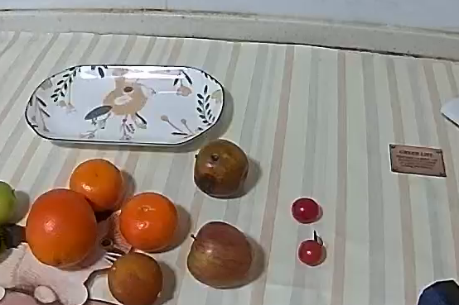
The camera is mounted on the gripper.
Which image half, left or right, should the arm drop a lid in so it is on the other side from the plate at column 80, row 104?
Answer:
Right.
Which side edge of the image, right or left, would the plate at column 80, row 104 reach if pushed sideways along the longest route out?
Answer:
Right.
